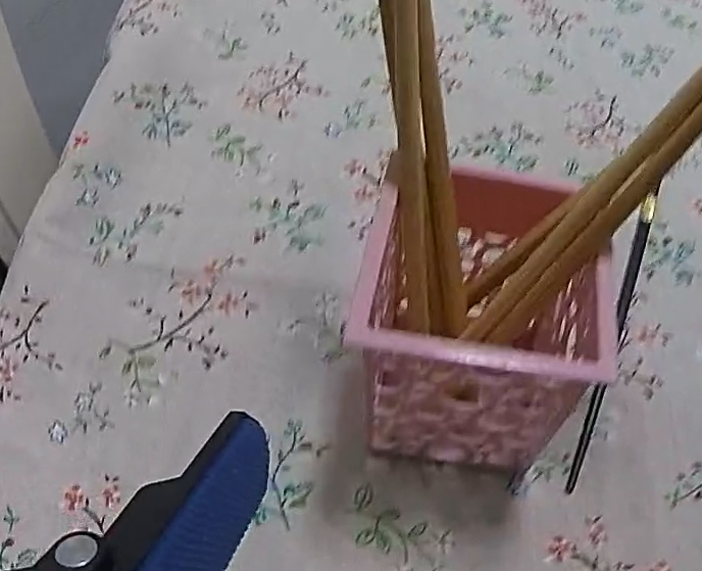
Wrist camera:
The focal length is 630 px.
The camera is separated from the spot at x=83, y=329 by twenty-eight centimetres.
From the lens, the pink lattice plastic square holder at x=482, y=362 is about seventeen centimetres away.
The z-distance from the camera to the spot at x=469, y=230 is twenty-three centimetres.
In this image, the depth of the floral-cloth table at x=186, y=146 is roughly thirty-five centimetres.
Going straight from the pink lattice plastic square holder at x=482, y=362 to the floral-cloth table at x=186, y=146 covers twenty-four centimetres.
